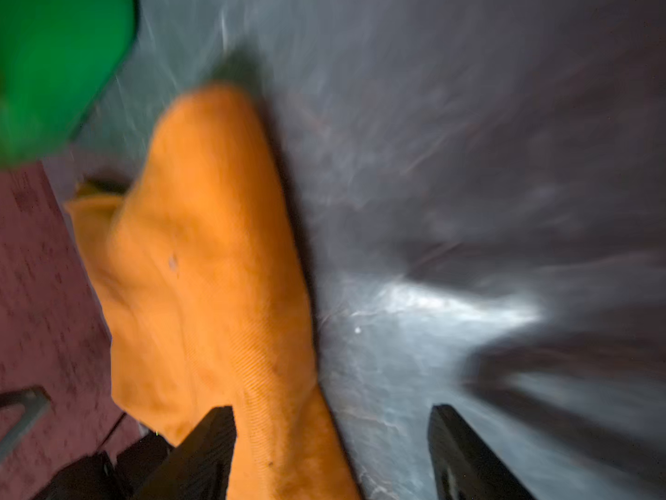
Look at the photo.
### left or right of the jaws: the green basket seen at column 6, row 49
left

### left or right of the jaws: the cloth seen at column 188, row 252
left

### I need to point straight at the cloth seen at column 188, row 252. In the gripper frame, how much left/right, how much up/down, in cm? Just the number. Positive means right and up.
[-6.5, 2.3]

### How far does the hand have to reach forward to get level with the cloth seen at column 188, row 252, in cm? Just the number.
6.5

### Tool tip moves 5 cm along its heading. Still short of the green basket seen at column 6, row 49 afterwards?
yes

